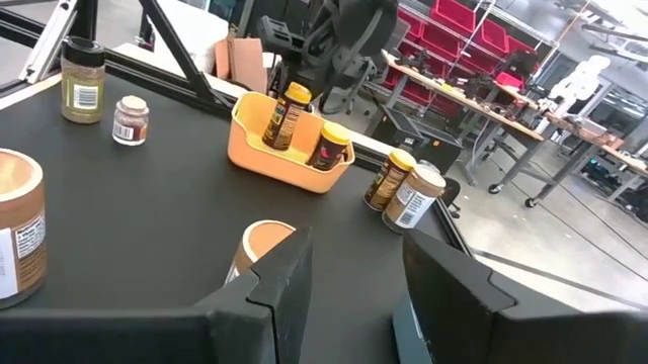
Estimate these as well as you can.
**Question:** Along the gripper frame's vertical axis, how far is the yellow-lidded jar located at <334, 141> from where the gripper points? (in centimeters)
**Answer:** down by 6.1 centimeters

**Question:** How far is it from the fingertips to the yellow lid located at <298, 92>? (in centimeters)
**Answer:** 42.5 centimeters

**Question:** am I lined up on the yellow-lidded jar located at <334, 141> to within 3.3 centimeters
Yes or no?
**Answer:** no

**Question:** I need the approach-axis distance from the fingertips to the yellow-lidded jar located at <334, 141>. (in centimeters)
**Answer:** 40.3 centimeters

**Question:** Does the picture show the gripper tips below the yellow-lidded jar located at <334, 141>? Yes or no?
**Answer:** yes

